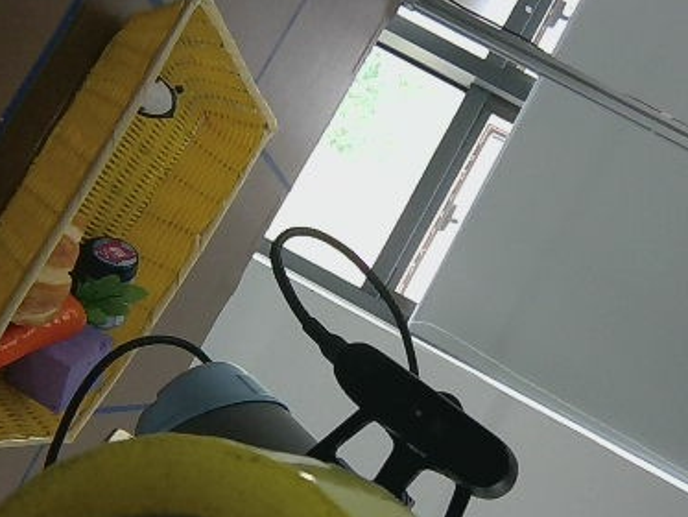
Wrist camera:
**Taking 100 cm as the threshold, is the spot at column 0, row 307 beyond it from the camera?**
Nope

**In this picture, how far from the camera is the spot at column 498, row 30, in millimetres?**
1382 mm

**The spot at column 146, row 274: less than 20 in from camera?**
Nope

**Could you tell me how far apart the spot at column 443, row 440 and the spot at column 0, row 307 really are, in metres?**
0.405 m

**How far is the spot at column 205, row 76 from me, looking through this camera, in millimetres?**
810 mm

